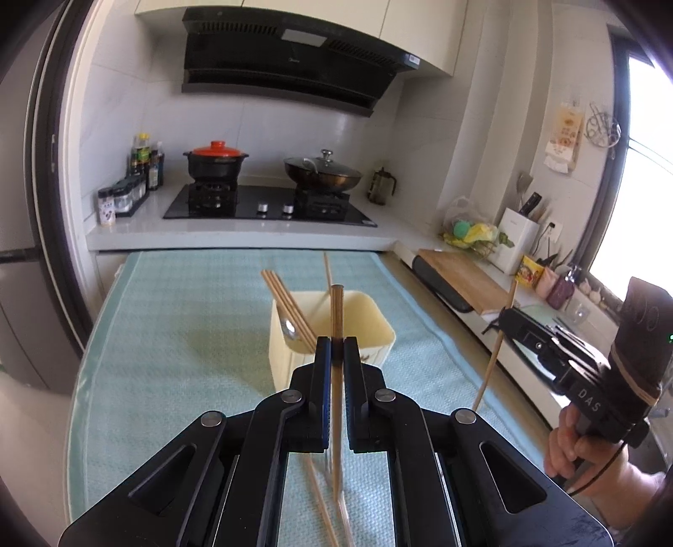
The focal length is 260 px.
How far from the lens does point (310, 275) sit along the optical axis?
68.2 cm

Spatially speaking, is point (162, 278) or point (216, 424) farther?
point (162, 278)

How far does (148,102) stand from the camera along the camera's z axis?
2.361 feet

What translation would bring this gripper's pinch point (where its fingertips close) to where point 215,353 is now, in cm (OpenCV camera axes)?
(-20.6, 9.4, 27.2)

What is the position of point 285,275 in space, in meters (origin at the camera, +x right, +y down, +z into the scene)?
(-0.124, -0.008, 0.656)

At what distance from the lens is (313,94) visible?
92.9cm

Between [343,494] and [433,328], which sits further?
[433,328]

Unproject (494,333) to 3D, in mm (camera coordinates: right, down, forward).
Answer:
(382, 129, 526)

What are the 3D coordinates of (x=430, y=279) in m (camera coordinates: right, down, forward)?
(0.286, 0.001, 0.735)

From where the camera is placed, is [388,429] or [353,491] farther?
[353,491]

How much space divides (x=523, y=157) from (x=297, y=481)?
1.256 m

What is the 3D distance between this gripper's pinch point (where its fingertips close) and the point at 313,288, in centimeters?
51.0

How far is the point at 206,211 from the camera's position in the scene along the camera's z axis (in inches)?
29.24

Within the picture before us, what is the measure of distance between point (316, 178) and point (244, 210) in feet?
0.906

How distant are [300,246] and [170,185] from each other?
2.403 feet

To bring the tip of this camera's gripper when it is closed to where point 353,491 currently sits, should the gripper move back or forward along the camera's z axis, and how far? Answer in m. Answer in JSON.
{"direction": "forward", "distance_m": 0.125}

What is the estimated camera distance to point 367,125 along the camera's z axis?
3.862 feet

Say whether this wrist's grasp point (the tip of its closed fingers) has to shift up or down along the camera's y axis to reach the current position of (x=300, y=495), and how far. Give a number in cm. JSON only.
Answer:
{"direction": "down", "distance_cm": 23.8}

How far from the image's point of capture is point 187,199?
2.621 ft

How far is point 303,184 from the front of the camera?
0.920 meters

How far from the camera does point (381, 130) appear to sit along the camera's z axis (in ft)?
3.975

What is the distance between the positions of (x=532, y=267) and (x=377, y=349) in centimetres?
88.0

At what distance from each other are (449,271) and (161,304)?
751mm

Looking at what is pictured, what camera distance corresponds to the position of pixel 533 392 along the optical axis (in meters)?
0.404

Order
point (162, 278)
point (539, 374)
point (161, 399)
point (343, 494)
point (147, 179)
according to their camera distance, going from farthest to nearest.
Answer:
point (147, 179)
point (162, 278)
point (539, 374)
point (161, 399)
point (343, 494)

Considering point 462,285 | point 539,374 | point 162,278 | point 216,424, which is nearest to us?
point 216,424

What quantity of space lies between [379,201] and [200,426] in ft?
4.426
